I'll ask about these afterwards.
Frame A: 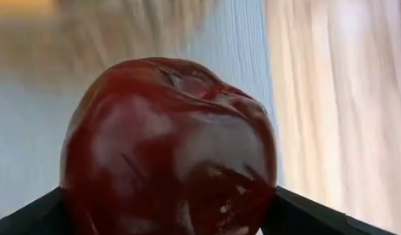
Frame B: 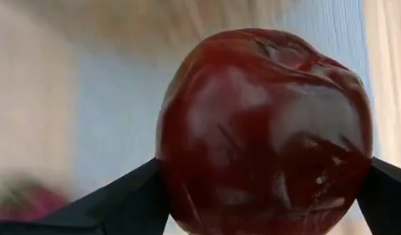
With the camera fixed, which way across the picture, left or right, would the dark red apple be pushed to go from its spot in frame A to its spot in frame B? right
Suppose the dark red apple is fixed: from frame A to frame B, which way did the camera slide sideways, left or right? left
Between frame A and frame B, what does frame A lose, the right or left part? left
